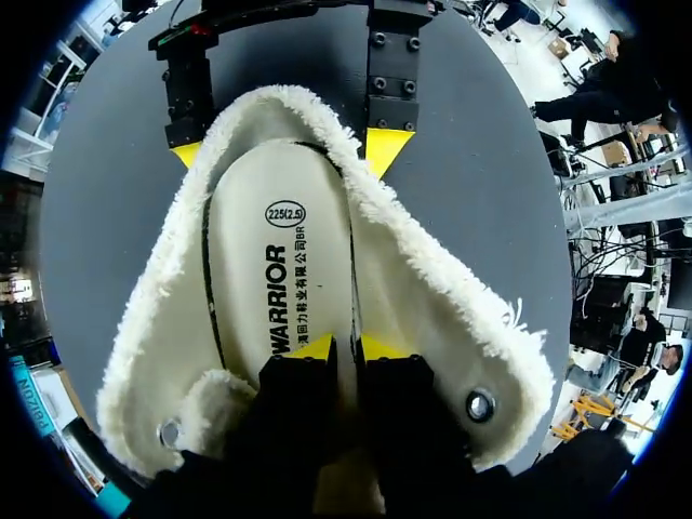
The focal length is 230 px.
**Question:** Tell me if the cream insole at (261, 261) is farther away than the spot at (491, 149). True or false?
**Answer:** false

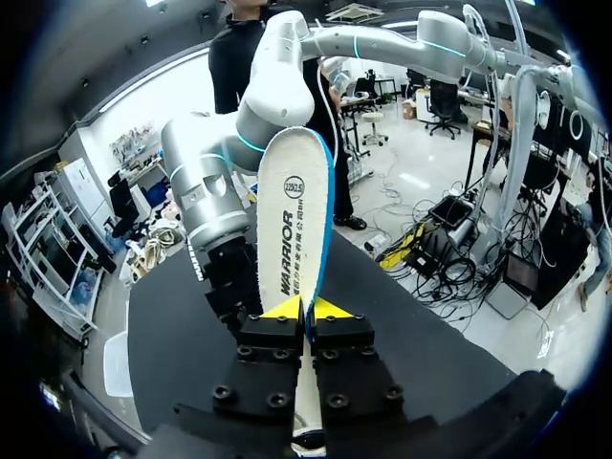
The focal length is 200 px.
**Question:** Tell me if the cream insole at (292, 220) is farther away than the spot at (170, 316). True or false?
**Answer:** false

